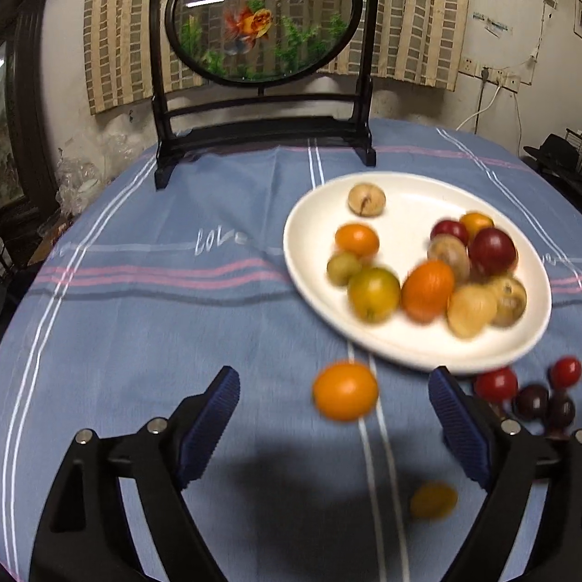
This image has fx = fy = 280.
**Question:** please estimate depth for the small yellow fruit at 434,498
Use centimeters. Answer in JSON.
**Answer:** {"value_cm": 11.5}

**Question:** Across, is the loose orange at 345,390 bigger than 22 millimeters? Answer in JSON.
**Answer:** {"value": true}

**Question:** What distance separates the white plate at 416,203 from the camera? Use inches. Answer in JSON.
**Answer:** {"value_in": 12.4}

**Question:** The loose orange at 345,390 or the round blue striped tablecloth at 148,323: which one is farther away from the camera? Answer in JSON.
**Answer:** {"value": "round blue striped tablecloth"}

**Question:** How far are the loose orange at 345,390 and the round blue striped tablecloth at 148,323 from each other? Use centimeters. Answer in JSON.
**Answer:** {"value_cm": 16.7}

